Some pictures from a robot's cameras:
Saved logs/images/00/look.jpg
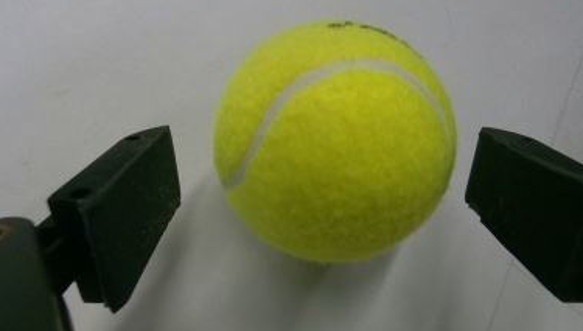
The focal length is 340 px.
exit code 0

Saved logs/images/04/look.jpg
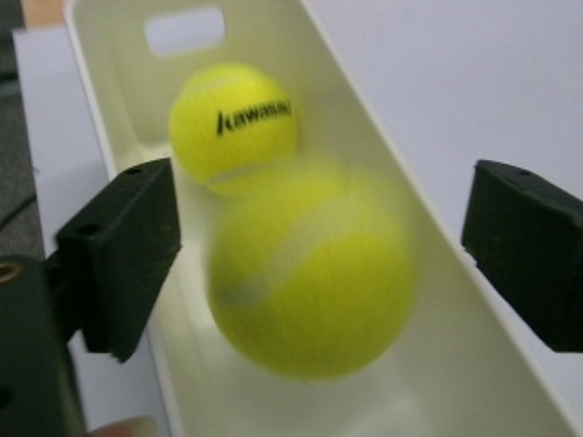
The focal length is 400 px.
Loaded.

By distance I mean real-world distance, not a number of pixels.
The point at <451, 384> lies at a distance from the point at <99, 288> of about 133 millimeters.
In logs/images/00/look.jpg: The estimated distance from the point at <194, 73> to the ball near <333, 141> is 92 millimeters.
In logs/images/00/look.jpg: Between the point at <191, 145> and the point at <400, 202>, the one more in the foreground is the point at <400, 202>.
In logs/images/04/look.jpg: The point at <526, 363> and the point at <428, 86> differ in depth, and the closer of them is the point at <526, 363>.
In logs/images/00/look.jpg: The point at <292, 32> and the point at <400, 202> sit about 47 millimeters from each other.
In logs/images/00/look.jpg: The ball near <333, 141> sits 67 millimeters from the camera.
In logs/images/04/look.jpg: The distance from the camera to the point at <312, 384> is 192 millimeters.
